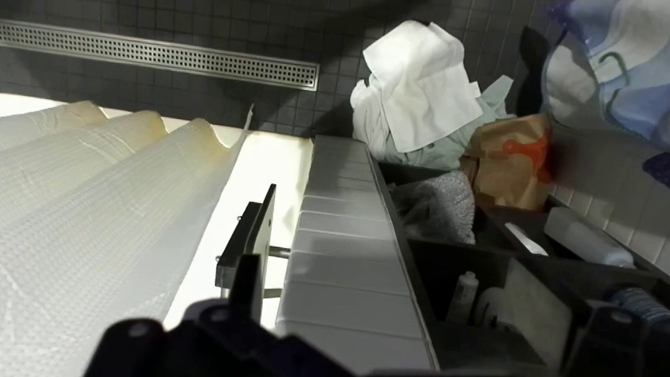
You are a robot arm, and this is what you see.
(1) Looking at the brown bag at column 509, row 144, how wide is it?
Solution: Around 189 millimetres, I'd say.
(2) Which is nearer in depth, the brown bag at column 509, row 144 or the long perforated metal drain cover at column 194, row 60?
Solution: The brown bag, I think.
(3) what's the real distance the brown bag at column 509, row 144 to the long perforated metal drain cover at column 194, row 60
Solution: Straight line: 855 millimetres.
